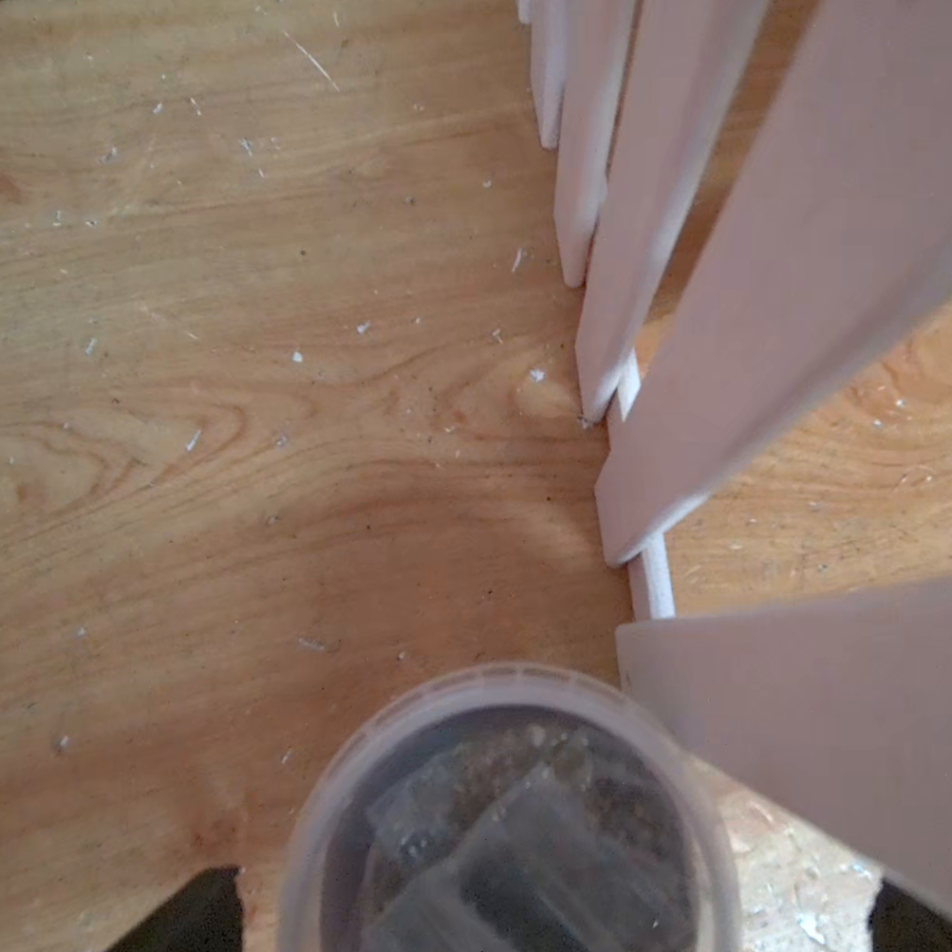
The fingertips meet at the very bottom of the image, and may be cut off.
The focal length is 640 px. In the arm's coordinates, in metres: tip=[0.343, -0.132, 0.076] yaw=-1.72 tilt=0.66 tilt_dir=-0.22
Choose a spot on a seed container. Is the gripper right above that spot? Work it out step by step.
Seed container: at (511, 903)
Spot straight below the gripper: (548, 892)
Gap right in the picture ≈ -0.006 m
Gap up in the picture ≈ -0.002 m
Picture right, in the arm's axes = (cos(yaw), sin(yaw)) = (cos(-1.72), sin(-1.72)) = (-0.149, -0.989)
Picture up, in the arm's axes = (-sin(yaw), cos(yaw)) = (0.989, -0.149)
Move = gap right × picture right + gap up × picture up = -0.006 × (-0.149, -0.989) + (-0.002) × (0.989, -0.149) = (-0.001, 0.006) m
Target = tip + move = (0.343, -0.132) + (-0.001, 0.006) = (0.342, -0.126) m
Distance to move = √((-0.001)² + 0.006²) = 0.006 m
Lined up (within 0.02 m)? 0.006 < 0.02, so yes
